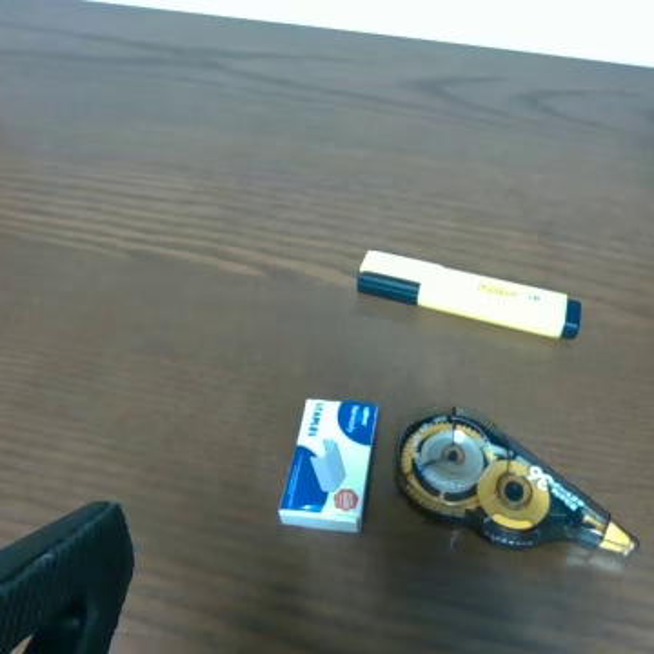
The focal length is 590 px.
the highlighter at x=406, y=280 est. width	2 cm.
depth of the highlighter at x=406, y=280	31 cm.
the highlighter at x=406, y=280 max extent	12 cm.
